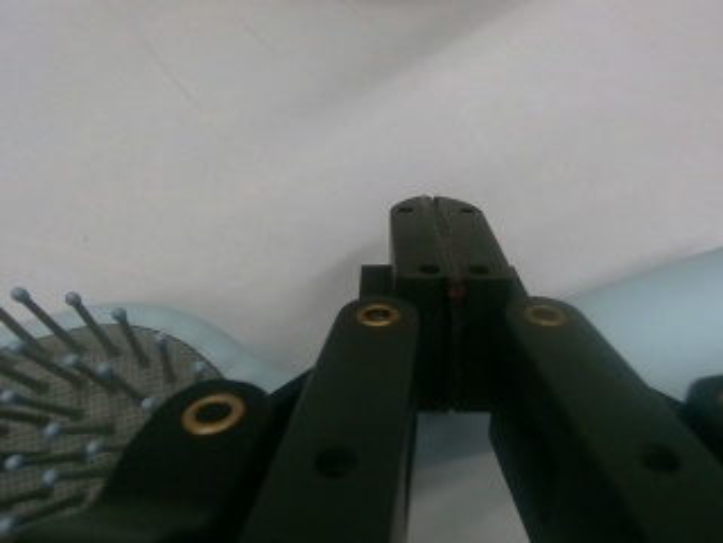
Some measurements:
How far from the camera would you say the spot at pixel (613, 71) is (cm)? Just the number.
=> 14.2
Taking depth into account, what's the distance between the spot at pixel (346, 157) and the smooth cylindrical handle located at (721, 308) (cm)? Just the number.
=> 9.8
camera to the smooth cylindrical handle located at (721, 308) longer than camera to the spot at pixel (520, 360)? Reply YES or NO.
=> YES
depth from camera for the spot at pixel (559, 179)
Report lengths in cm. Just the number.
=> 12.9
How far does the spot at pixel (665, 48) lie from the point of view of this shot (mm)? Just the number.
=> 144
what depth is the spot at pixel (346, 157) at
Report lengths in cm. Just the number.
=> 13.8
